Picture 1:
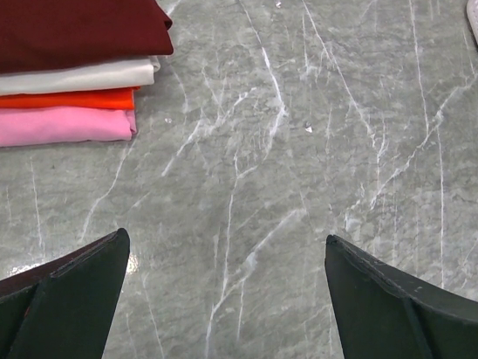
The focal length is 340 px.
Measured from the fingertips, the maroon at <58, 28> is twenty-four centimetres away.
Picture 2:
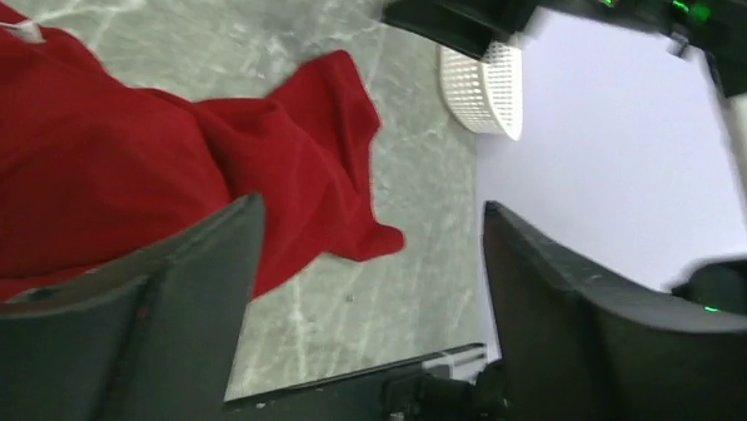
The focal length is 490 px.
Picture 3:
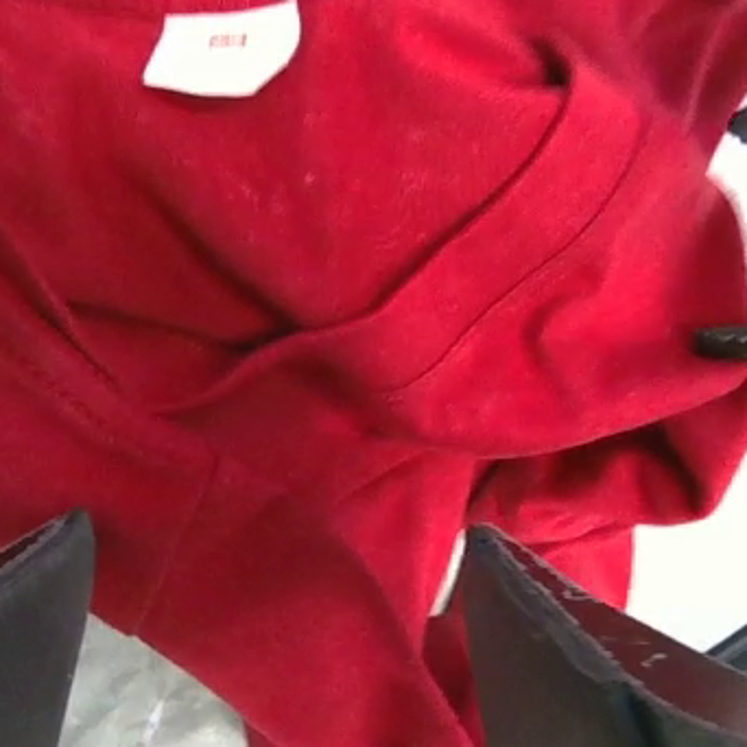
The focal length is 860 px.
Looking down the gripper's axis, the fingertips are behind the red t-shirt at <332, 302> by five centimetres.
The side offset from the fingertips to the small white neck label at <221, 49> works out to one centimetre to the left.
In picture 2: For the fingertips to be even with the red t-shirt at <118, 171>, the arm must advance six centimetres.
